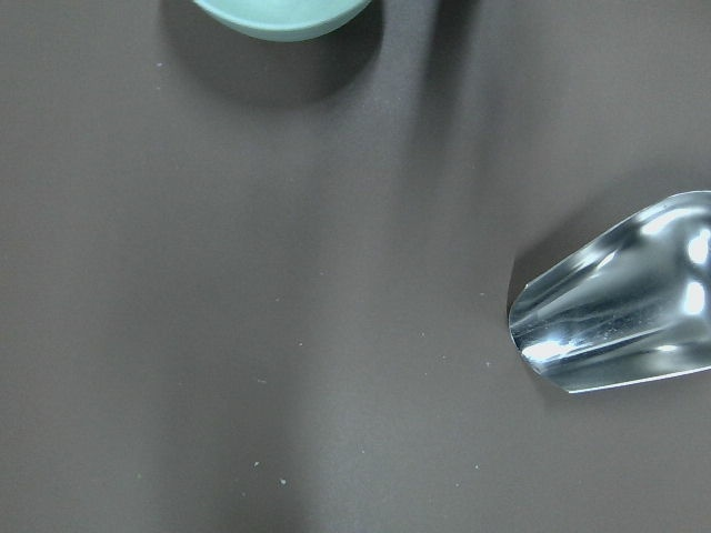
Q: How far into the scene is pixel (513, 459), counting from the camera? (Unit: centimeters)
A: about 31.5 cm
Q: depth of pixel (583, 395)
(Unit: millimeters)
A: about 317 mm
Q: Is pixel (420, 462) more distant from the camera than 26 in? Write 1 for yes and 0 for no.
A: 0
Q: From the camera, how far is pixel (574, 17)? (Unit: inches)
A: about 12.6 in
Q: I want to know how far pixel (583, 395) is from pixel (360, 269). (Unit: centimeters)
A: about 15.8 cm
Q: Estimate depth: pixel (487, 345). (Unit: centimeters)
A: about 31.5 cm
